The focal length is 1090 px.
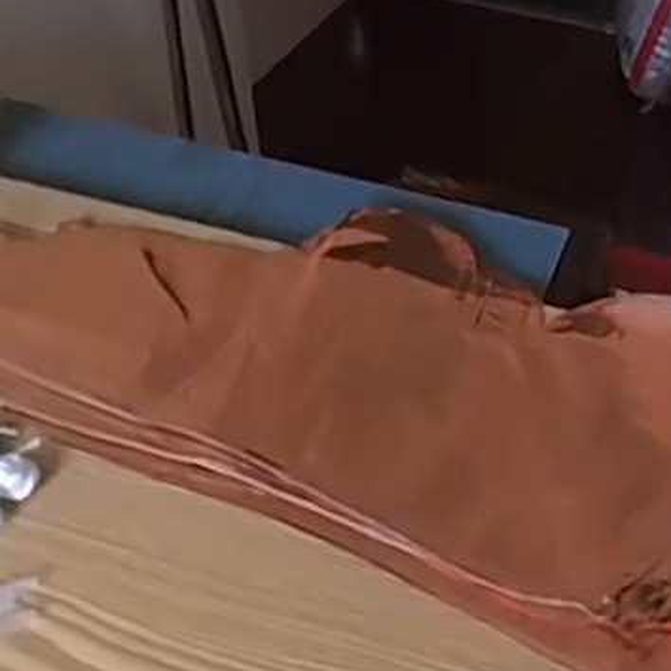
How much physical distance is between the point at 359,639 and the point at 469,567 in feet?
0.18

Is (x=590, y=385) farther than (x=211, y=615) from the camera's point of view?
Yes

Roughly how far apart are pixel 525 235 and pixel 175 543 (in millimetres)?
275

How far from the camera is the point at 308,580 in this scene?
0.47 m

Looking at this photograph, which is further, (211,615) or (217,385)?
(217,385)

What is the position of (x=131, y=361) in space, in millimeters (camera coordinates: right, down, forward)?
(-99, 12, 554)

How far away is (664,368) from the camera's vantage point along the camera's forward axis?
1.747ft

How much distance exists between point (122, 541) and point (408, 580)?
125mm

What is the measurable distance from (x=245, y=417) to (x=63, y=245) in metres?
0.17

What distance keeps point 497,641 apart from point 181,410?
18.6 cm

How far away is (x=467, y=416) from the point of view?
51.0 centimetres

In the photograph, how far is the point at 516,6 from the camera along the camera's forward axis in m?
2.52

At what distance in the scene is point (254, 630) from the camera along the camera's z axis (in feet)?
1.50

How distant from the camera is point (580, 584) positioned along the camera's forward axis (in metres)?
0.45

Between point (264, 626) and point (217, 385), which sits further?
point (217, 385)

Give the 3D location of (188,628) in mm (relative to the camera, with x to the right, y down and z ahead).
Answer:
(-57, 117, 459)

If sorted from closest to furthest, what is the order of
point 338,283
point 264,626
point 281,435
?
point 264,626 → point 281,435 → point 338,283

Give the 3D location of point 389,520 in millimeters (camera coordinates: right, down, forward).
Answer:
(24, 80, 482)

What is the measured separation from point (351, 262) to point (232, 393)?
112mm

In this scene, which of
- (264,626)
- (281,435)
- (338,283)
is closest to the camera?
(264,626)

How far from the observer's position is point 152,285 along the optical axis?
58.5cm

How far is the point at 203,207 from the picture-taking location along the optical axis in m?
0.68

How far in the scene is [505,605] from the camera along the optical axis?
45.0 cm
